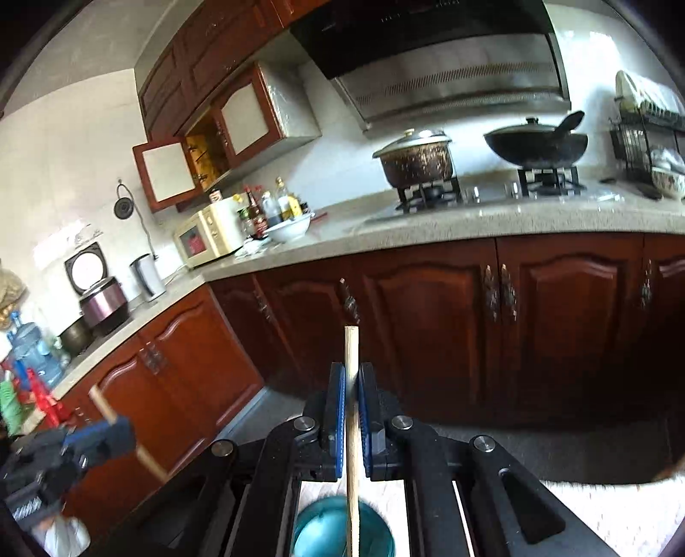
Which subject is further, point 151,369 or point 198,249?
point 198,249

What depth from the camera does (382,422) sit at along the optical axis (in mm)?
81

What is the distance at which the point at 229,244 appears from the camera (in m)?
1.237

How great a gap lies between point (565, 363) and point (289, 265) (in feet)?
2.883

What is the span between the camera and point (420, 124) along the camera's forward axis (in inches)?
33.71

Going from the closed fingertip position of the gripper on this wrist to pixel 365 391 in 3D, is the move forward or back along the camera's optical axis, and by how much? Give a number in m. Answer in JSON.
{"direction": "back", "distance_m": 0.031}

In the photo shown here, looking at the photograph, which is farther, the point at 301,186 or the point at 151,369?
the point at 301,186

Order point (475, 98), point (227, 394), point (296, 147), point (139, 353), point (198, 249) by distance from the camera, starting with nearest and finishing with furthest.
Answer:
point (475, 98)
point (139, 353)
point (296, 147)
point (227, 394)
point (198, 249)

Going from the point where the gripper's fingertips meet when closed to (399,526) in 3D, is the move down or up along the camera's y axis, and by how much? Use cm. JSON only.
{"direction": "down", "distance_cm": 26.2}

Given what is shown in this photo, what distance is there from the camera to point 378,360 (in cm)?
85.7

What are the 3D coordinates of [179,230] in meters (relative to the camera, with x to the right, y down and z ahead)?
(-1.011, -0.454, 1.341)

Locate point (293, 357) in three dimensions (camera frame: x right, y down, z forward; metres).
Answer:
(-0.217, 0.223, 1.096)

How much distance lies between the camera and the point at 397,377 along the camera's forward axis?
0.859 meters

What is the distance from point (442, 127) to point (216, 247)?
1.221 metres

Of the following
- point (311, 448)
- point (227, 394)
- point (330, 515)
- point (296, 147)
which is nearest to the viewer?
point (311, 448)

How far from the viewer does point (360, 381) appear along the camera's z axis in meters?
0.106

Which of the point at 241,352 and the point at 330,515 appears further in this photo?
the point at 241,352

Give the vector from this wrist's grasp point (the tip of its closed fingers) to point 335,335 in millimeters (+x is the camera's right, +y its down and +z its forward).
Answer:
(-32, 66, 759)

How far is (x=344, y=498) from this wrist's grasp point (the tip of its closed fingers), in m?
0.192

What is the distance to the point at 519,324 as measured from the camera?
54.8 cm

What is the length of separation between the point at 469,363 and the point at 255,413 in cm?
115.1

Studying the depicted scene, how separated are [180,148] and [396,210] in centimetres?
129.0

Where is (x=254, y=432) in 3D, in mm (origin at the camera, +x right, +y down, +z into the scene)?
(-470, 661, 1196)

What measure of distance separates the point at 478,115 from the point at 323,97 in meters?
0.699

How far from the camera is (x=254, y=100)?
0.815 metres

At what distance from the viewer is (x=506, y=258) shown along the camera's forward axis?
0.493 meters

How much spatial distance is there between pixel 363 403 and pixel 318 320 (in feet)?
2.637
